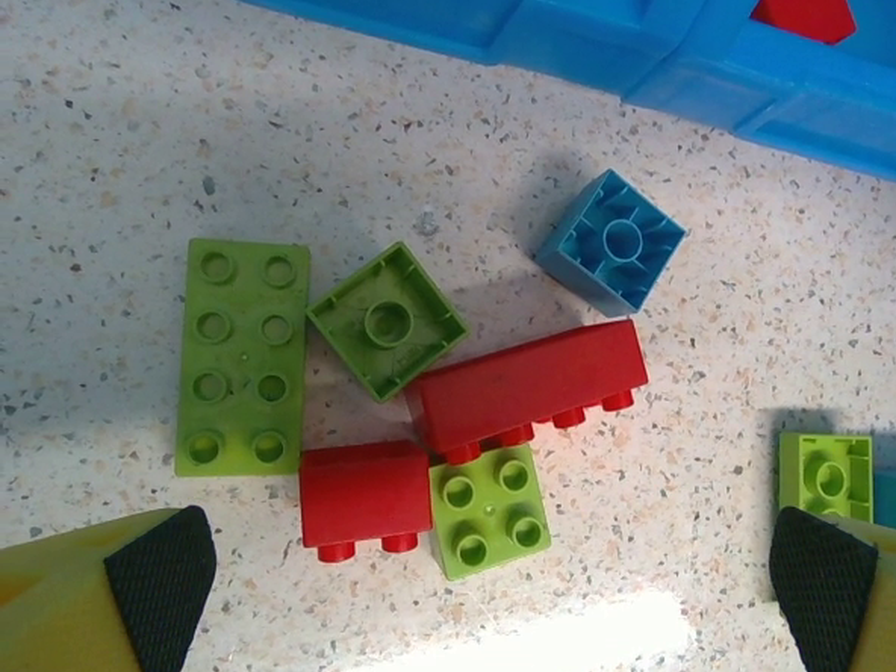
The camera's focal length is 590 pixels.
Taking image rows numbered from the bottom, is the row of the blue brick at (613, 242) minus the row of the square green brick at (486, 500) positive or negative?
positive
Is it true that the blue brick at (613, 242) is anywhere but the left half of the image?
yes
